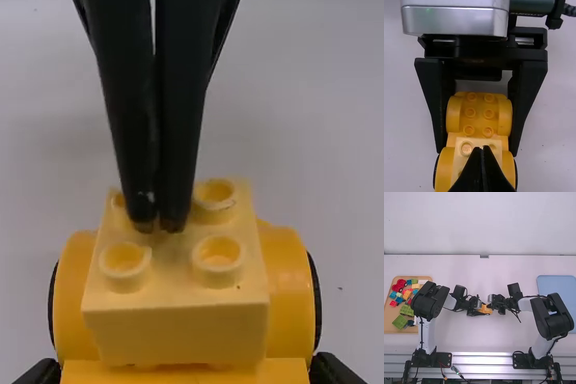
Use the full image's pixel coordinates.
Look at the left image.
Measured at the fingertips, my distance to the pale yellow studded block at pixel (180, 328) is 28 millimeters.
